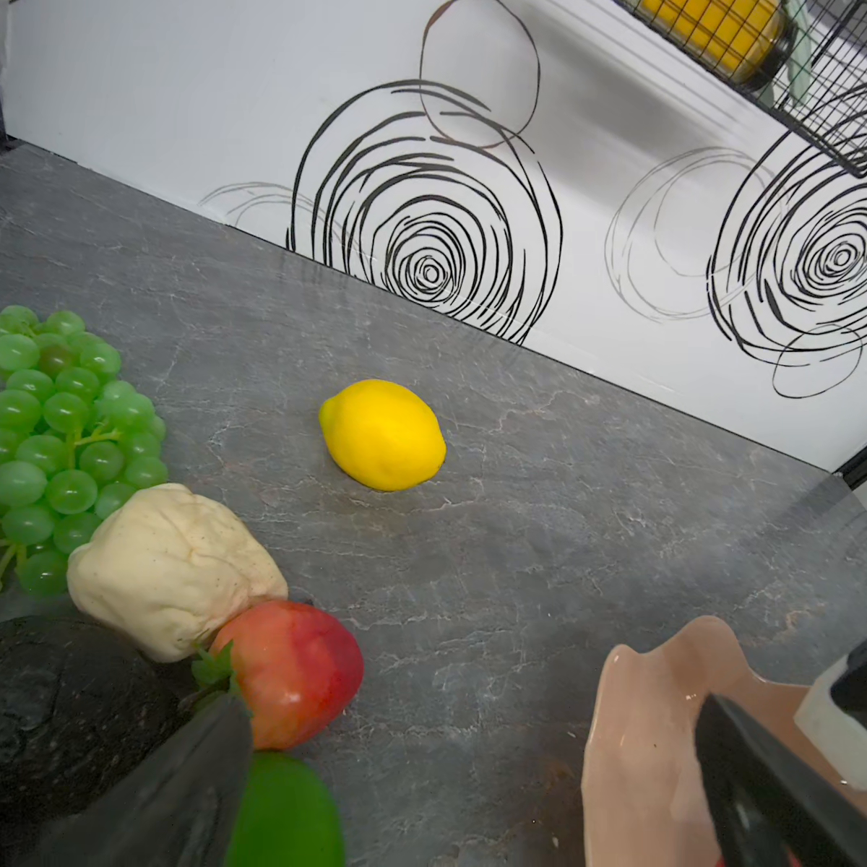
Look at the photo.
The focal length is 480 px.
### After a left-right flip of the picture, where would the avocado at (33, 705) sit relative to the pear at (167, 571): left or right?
right

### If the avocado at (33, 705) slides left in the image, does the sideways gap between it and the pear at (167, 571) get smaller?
no

